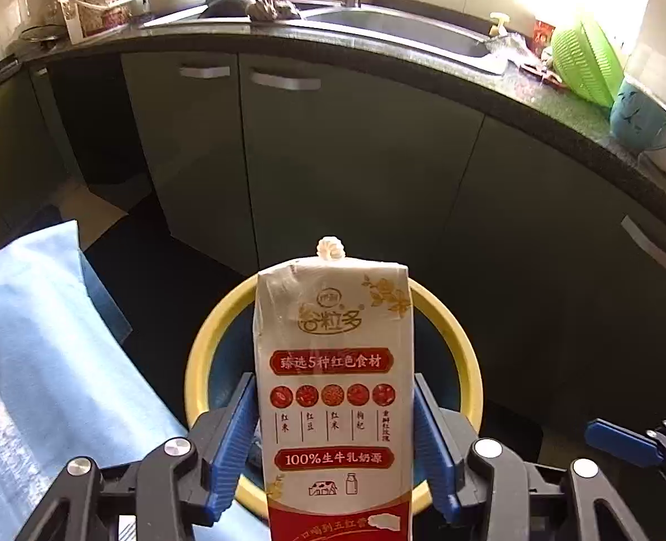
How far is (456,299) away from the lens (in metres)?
0.630

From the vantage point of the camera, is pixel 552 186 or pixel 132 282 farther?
pixel 132 282

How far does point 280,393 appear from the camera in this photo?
0.103m

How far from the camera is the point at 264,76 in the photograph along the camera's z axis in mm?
475

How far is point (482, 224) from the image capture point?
1.603ft

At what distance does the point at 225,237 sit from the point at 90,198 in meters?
0.988

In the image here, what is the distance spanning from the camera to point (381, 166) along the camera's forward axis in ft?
1.694

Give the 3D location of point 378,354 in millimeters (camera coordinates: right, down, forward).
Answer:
(15, 26, 106)

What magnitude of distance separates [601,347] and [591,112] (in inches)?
16.69

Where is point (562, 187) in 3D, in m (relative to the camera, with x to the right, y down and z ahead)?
(0.304, -0.116, 0.374)

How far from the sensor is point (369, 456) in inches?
3.86

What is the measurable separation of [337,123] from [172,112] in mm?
418

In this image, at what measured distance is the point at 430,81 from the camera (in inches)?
14.93

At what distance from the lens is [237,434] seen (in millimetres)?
86

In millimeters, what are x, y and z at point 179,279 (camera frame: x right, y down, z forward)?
(-503, 23, 1047)

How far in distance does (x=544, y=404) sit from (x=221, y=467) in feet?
2.926

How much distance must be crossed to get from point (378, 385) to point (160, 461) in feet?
0.224

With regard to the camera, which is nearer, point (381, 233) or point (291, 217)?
point (381, 233)

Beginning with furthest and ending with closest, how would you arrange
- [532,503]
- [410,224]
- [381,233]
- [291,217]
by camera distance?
1. [291,217]
2. [381,233]
3. [410,224]
4. [532,503]

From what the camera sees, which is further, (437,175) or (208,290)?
(208,290)

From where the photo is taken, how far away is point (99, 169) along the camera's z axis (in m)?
1.066

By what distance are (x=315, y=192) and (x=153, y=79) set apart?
1.525ft

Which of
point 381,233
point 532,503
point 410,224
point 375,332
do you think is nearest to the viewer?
point 532,503
